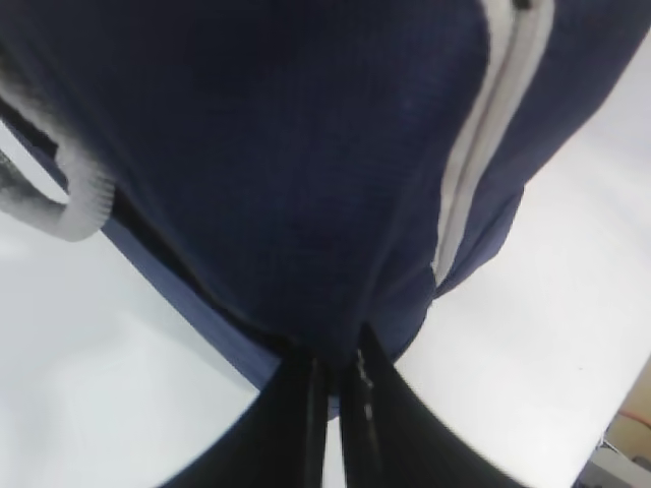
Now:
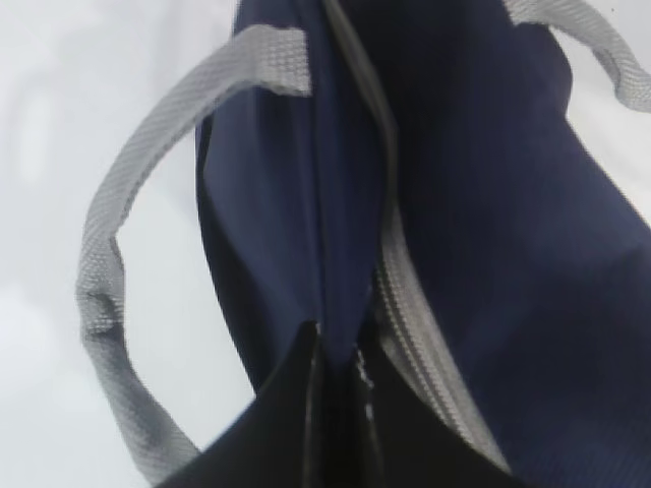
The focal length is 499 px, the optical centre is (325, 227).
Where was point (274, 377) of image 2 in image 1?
on the gripper
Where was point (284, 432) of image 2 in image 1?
on the gripper
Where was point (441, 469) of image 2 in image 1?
on the gripper
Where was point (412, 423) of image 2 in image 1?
on the gripper
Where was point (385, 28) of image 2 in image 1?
out of view
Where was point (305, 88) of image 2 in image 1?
out of view
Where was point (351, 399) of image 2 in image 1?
on the gripper
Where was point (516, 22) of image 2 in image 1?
out of view
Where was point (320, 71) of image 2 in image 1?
out of view
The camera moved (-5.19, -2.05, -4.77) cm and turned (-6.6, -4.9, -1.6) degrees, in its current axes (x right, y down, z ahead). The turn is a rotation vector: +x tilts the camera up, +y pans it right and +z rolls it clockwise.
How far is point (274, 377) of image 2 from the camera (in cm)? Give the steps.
Same point in image 1: it moves with the camera, so can't triangulate
Depth by eye ≈ 9.0 cm
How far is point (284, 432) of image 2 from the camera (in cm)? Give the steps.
Same point in image 1: it moves with the camera, so can't triangulate
Depth by eye ≈ 7.4 cm
